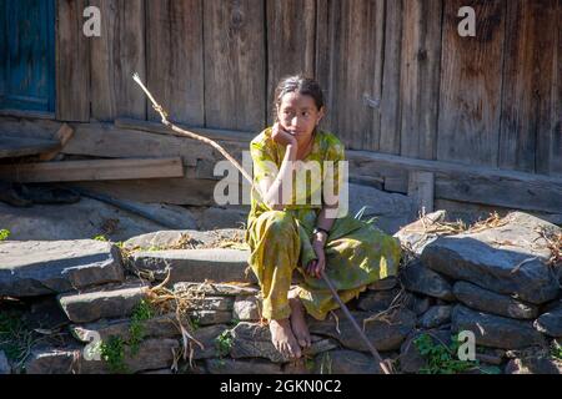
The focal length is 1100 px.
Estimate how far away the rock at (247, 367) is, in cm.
530.9
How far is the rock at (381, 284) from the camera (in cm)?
537.1
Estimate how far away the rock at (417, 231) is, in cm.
573.8
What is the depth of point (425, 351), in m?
5.258
